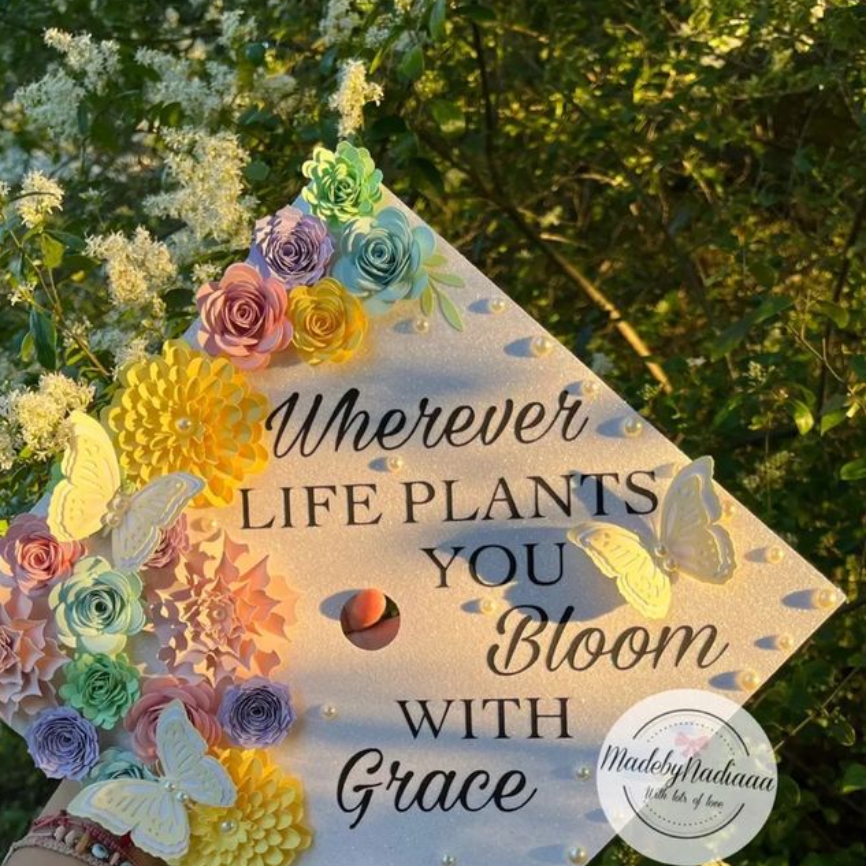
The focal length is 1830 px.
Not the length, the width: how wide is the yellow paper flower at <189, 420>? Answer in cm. 6.1
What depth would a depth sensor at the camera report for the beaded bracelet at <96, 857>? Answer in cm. 73.8
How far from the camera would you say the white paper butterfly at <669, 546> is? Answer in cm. 72.7
